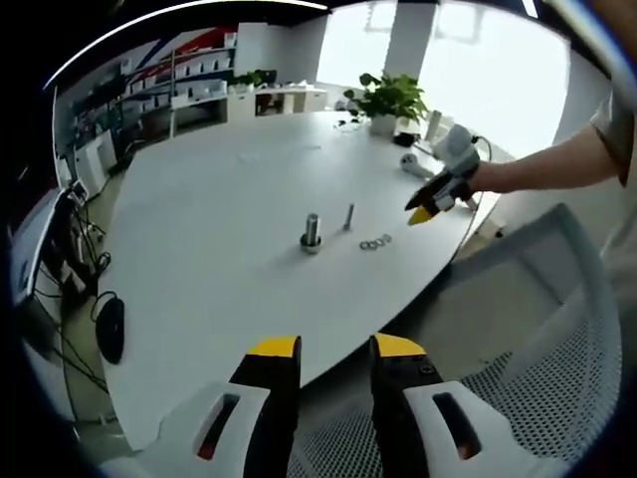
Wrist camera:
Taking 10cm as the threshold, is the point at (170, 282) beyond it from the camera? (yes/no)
Yes

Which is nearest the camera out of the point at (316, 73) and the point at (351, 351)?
The point at (351, 351)

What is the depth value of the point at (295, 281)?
Around 30.9cm

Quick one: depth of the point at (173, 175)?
Around 48.2cm

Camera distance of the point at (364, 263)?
Around 35.1cm

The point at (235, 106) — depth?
Around 212.8cm

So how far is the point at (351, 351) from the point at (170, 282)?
Around 29.8cm

